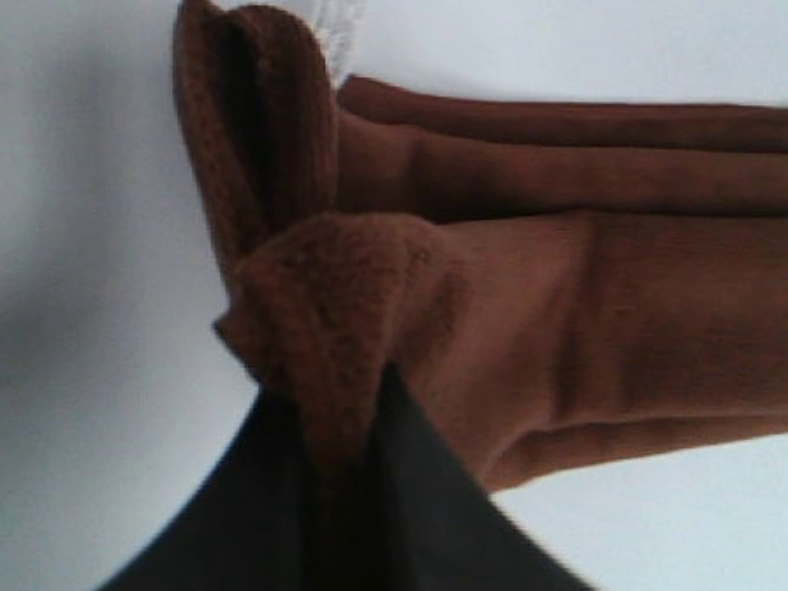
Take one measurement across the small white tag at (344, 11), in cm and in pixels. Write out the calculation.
True size ≈ 1.4 cm
Endpoints: (315, 5), (361, 15)
Size in pixels = √((361 − 315)² + (15 − 5)²) = 47 px
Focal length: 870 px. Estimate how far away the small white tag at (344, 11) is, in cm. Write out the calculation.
Distance = focal length × true size / size in pixels = 870 × 1.4 / 47 = 25.9 cm
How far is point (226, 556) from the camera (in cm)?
7.3
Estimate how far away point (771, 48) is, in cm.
29.1
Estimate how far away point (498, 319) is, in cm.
23.5
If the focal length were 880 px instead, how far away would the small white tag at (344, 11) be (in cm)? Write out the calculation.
Distance = focal length × true size / size in pixels = 880 × 1.4 / 47 = 26.2 cm
